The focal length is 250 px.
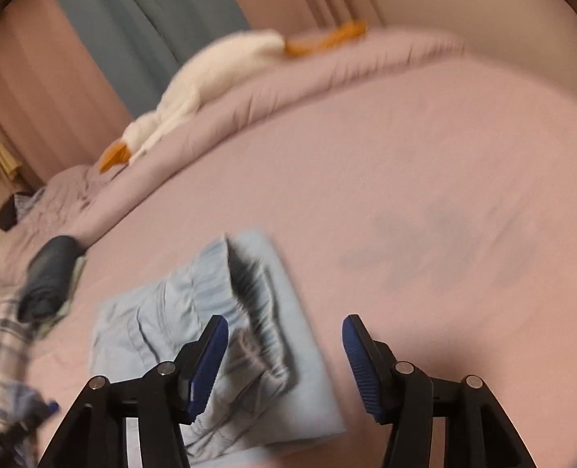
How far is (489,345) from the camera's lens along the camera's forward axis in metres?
0.108

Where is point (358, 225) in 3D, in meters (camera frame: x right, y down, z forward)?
(0.063, -0.008, 0.220)

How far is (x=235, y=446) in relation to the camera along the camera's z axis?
0.409 ft

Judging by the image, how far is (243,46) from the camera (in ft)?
1.794

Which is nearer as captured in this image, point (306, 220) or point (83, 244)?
point (306, 220)

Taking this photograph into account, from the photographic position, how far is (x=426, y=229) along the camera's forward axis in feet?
0.608

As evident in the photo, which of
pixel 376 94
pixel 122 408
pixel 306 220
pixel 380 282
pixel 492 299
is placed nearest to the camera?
pixel 122 408

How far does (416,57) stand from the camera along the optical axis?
42.9cm

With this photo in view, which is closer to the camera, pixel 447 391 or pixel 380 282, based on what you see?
pixel 447 391

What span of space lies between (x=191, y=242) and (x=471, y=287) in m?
0.317

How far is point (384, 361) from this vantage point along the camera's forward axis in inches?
2.94

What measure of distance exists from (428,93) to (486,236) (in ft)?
1.046

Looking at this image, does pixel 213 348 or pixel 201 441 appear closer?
pixel 213 348

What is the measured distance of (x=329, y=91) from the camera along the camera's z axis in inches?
18.42

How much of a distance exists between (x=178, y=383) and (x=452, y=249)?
19.2cm

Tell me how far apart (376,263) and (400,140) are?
18.6 cm

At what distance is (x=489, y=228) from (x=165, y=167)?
1.914 ft

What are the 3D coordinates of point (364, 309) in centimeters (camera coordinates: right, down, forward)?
(5.3, 5.2, 16.5)

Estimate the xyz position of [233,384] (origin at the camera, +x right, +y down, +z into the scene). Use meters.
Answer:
(-0.036, 0.096, 0.138)

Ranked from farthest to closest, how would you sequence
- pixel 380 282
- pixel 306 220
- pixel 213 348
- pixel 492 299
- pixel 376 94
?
pixel 376 94, pixel 306 220, pixel 380 282, pixel 492 299, pixel 213 348

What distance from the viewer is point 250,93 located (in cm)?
51.1

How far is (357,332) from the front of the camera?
94mm

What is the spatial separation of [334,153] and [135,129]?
2.178ft
